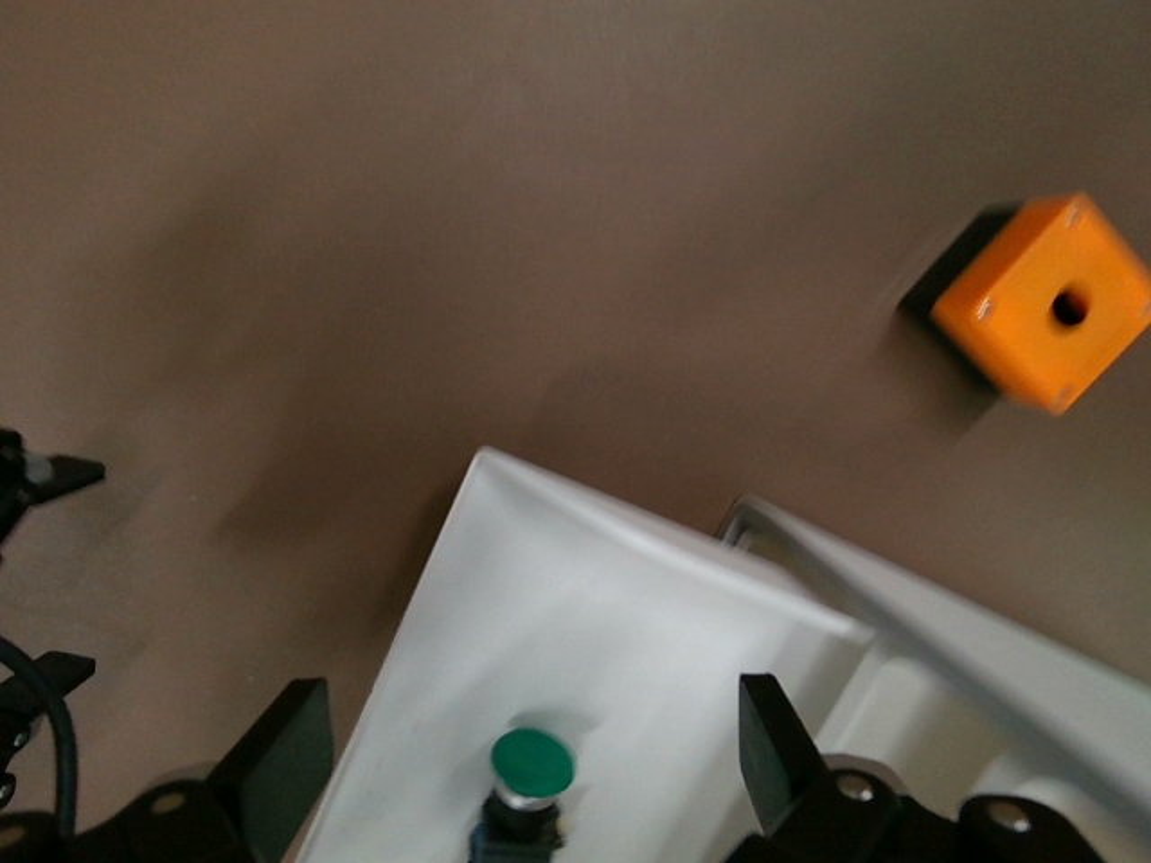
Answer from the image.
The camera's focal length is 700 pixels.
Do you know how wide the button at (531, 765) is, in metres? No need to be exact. 0.04 m or so.
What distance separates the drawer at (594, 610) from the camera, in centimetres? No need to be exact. Estimated at 32 cm.
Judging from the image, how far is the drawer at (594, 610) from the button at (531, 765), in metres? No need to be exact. ~0.07 m
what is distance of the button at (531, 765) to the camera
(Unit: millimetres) Roughly 305 mm.
